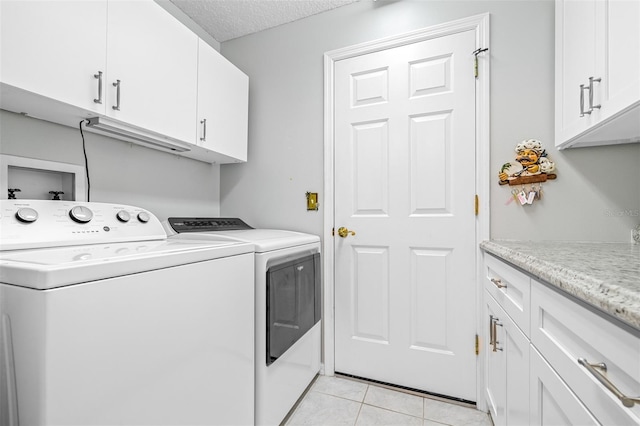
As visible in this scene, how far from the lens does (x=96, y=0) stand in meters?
1.15

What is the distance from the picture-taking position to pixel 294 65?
2.10 metres

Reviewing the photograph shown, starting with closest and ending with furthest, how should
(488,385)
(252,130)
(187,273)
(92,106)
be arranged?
1. (187,273)
2. (92,106)
3. (488,385)
4. (252,130)

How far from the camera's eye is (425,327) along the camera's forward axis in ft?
5.67

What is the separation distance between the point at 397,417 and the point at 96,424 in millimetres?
1396

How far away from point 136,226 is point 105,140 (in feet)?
1.89

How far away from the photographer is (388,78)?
1824 millimetres

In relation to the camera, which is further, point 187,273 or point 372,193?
point 372,193

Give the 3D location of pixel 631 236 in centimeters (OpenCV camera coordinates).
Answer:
(148, 11, 136)

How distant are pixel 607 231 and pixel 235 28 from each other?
2.66 meters

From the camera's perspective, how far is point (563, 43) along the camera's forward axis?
4.54 ft

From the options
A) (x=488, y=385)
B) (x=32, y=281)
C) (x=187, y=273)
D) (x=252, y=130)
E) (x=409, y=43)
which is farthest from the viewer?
(x=252, y=130)

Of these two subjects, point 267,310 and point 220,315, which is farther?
point 267,310

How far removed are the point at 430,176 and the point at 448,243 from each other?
0.41 m

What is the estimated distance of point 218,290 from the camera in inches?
42.2

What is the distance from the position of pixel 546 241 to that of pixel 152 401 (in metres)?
1.83

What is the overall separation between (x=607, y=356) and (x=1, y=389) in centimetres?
126

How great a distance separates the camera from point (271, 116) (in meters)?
2.17

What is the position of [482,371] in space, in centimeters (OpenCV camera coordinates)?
(90, 88, 159)

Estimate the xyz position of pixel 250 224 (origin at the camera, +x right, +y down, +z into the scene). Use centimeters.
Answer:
(-54, 9, 224)

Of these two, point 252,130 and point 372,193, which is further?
point 252,130

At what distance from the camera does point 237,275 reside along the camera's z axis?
1.17m

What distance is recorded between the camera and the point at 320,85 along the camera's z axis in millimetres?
2012
